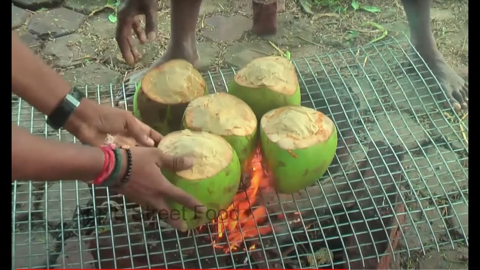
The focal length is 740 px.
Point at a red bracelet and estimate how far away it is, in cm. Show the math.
Position in the image: (106, 165)
Opposite edges: (100, 184), (111, 146)
Span in the image = √((111 - 100)² + (184 - 146)²) = 40 px
Physical span ≈ 6.2 cm
Distance from the camera = focal length × physical span / span in the image = 740 × 6.2 / 40 = 114.7 cm
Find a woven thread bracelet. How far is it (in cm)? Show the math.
Position in the image: (116, 170)
Opposite edges: (109, 186), (120, 149)
Span in the image = √((120 - 109)² + (186 - 149)²) = 39 px
Physical span ≈ 6.2 cm
Distance from the camera = focal length × physical span / span in the image = 740 × 6.2 / 39 = 117.6 cm
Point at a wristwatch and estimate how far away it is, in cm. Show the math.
Position in the image: (65, 109)
Opposite edges: (51, 126), (79, 90)
Span in the image = √((79 - 51)² + (126 - 90)²) = 46 px
Physical span ≈ 8.2 cm
Distance from the camera = focal length × physical span / span in the image = 740 × 8.2 / 46 = 131.9 cm
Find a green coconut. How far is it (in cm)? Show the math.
Position in the image: (203, 173)
Opposite edges: (192, 131), (213, 218)
Span in the image = √((213 - 192)² + (218 - 131)²) = 89 px
Physical span ≈ 16.0 cm
Distance from the camera = focal length × physical span / span in the image = 740 × 16.0 / 89 = 133.0 cm
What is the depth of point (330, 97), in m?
1.647
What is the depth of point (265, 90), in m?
1.464
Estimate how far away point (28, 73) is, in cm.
128.0
